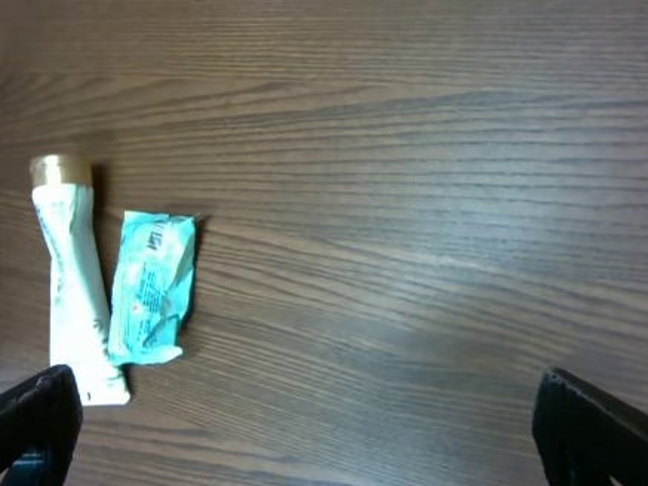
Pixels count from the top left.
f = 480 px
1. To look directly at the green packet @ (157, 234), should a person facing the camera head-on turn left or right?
right
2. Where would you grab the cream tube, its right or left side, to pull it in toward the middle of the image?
right
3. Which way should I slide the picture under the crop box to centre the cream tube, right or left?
right
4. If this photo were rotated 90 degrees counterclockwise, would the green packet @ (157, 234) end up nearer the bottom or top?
bottom
